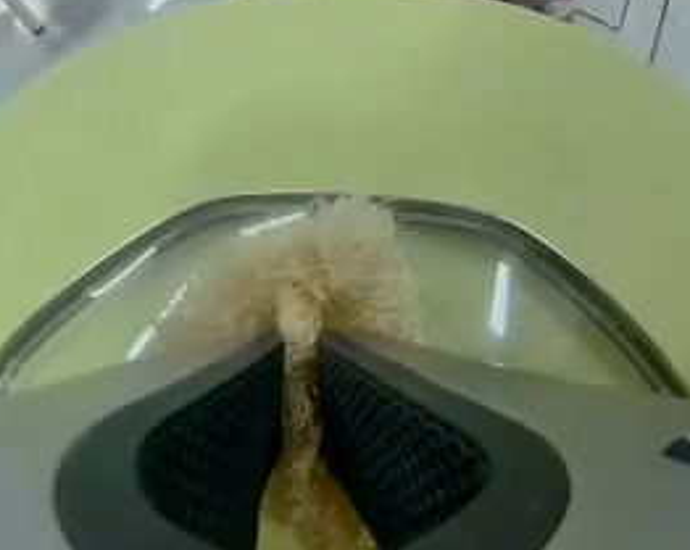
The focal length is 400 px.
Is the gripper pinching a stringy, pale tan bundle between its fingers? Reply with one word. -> Yes
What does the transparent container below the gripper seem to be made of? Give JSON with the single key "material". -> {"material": "glass"}
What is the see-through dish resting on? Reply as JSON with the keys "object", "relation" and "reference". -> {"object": "see-through dish", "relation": "on", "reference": "yellow-green table"}
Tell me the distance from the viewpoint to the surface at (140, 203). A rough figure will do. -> Around 171 mm.
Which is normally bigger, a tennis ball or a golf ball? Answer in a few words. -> A tennis ball
